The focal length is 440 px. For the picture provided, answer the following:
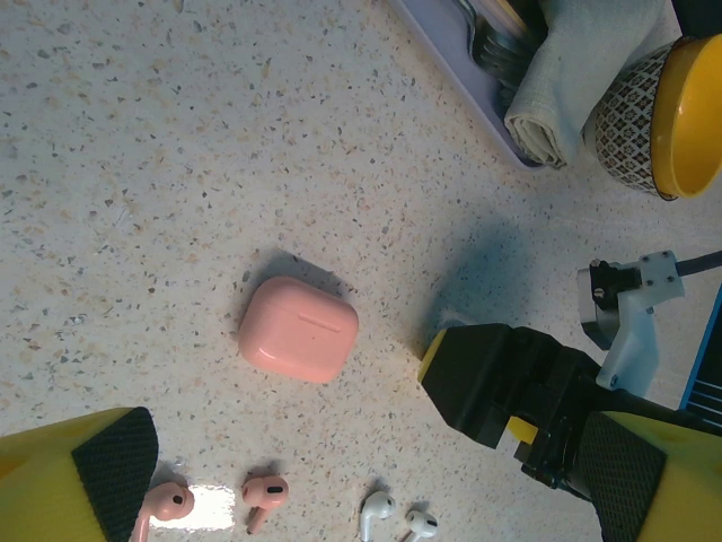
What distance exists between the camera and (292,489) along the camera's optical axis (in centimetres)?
24.2

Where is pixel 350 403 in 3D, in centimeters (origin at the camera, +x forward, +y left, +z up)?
(25.6, 0.6, -7.8)

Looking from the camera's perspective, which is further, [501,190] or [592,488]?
[501,190]

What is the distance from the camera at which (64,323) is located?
0.17 metres

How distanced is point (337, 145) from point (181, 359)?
127mm

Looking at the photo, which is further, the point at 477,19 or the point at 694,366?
the point at 694,366

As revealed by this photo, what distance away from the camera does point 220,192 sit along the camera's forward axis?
192mm

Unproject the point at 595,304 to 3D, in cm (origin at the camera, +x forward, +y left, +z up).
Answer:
(24.2, -13.0, -1.9)

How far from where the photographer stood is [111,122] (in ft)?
0.53

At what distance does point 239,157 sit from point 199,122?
0.02 metres

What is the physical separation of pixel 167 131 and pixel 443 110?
0.523 feet

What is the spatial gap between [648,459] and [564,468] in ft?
0.53

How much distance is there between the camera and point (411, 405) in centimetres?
28.9

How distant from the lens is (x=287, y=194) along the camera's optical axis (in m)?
0.21

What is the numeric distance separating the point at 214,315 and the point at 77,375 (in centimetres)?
5.7

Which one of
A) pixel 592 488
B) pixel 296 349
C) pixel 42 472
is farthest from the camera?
pixel 296 349

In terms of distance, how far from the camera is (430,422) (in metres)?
0.30

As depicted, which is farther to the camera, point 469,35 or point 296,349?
point 469,35

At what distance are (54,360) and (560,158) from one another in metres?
0.29

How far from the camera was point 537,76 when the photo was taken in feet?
0.80

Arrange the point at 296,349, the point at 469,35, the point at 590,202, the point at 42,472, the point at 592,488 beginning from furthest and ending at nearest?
the point at 590,202 → the point at 469,35 → the point at 296,349 → the point at 592,488 → the point at 42,472

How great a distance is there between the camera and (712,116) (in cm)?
34.9

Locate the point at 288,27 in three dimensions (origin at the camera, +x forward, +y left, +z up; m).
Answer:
(0.197, 0.033, 0.110)
